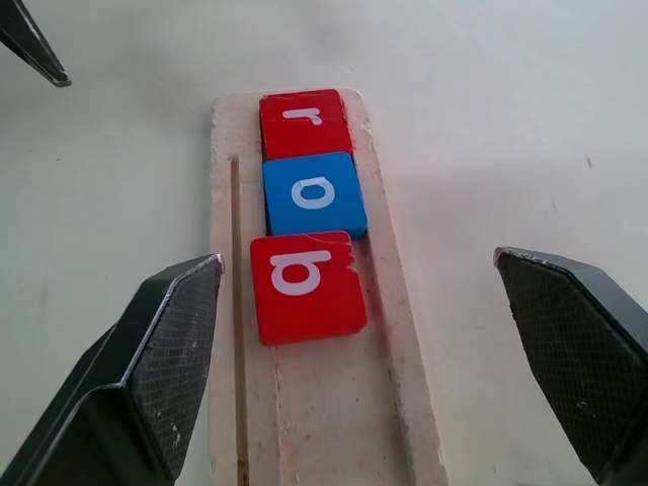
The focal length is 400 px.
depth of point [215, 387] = 0.11m
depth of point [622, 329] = 0.06m
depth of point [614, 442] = 0.06m
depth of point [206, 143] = 0.16m
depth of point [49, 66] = 0.11m
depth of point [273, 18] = 0.19m
